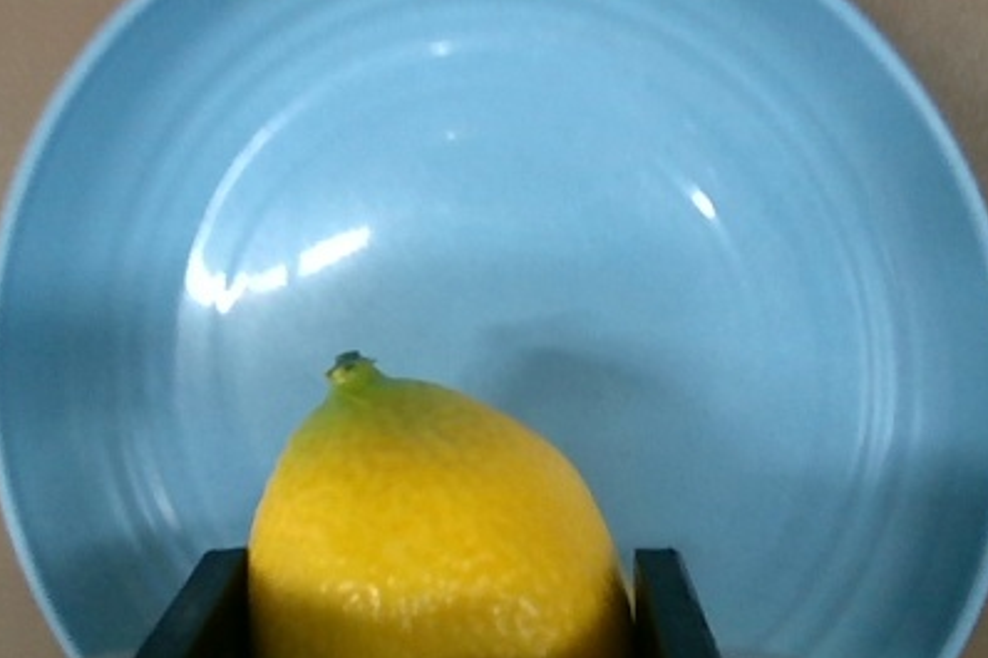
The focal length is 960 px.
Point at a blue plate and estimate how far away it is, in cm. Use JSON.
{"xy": [527, 132], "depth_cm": 19.2}
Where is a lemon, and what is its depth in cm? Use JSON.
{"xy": [440, 594], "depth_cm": 12.9}
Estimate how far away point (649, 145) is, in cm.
18.7
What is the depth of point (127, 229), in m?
0.20
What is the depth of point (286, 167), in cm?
20.2
